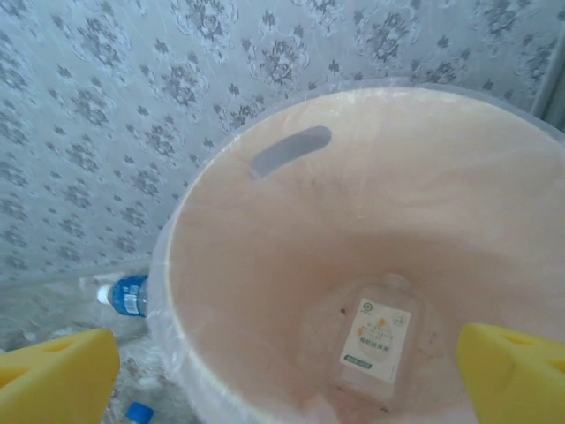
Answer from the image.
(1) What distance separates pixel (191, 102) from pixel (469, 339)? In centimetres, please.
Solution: 39.2cm
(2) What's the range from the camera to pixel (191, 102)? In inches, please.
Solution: 16.0in
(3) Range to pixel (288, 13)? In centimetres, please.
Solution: 33.7cm
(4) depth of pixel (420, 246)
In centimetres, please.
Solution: 39.8cm
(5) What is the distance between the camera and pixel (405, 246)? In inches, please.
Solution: 16.2in
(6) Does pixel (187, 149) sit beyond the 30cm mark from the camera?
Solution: yep
